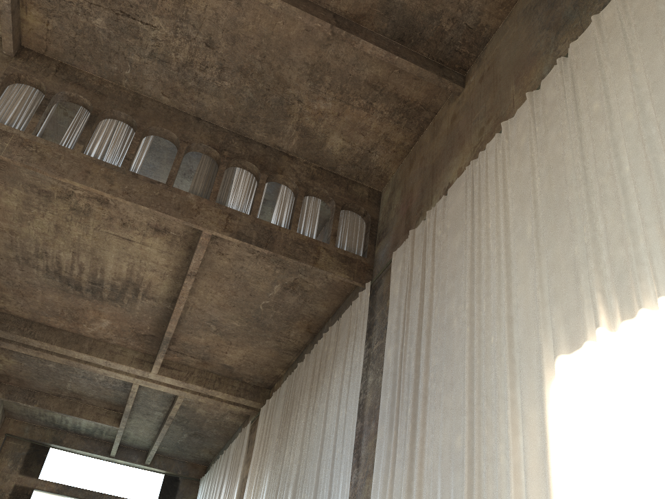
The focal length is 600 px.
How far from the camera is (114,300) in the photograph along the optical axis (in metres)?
15.5

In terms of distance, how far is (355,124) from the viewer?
1305cm

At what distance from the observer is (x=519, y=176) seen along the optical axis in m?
8.03

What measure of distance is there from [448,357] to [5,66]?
33.2ft

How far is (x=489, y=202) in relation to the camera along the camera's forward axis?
28.3 ft

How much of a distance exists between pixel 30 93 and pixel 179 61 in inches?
119

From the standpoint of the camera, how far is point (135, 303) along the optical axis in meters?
15.4

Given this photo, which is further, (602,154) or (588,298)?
(602,154)

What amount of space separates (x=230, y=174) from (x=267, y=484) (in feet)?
24.3

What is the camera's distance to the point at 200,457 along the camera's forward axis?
24383 mm

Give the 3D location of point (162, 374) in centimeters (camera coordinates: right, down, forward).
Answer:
(-498, 365, 1741)

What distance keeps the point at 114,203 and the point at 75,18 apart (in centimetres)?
342

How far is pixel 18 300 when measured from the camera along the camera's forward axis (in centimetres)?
1603

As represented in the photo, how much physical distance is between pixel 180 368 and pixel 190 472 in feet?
30.9

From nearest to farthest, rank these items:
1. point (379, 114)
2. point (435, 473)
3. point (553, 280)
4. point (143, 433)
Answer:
point (553, 280)
point (435, 473)
point (379, 114)
point (143, 433)

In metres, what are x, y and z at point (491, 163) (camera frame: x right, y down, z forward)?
(2.30, -1.22, 8.96)

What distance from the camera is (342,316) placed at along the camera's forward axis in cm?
1337

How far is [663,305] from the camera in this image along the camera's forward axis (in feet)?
16.0

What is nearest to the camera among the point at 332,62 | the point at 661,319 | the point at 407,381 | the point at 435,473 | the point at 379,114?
the point at 661,319

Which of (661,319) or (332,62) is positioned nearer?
(661,319)

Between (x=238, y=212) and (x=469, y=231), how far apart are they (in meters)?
5.32

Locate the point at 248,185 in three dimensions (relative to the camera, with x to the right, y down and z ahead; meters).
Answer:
(-1.82, -1.36, 13.35)

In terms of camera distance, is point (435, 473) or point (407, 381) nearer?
point (435, 473)
